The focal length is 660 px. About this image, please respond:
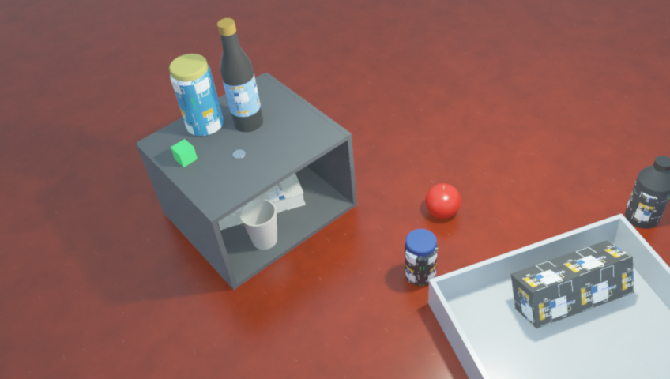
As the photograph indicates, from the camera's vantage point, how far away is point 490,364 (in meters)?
1.153

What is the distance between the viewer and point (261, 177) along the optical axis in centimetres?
122.5

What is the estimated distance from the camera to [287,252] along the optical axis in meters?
1.360

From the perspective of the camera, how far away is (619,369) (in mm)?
1128

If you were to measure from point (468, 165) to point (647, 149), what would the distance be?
0.400 m

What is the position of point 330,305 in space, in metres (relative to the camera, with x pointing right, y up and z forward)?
(-0.008, -0.221, 1.266)

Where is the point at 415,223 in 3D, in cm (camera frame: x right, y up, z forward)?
(16.8, -7.0, 138.9)

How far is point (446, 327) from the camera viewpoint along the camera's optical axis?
3.887 ft

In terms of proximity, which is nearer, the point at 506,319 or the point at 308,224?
the point at 506,319

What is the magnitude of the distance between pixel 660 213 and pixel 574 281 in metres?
0.297

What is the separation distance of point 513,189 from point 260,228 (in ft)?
1.818

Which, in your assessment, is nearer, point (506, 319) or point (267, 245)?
point (506, 319)

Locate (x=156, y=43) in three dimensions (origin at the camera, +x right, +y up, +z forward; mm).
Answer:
(-521, 427, 1934)

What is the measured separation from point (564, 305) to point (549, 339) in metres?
0.069

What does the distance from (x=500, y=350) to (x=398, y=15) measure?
110.3cm

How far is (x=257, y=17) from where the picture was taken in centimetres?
198.4

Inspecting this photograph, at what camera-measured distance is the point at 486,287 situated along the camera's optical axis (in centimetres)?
126.3

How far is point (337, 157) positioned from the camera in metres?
1.366

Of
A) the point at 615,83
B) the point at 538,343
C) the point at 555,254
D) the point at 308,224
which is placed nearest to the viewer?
the point at 538,343

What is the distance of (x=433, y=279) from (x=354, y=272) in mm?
182

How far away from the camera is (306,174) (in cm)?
150.0

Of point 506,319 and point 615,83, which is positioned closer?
point 506,319

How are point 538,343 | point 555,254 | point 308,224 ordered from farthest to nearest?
point 308,224, point 555,254, point 538,343
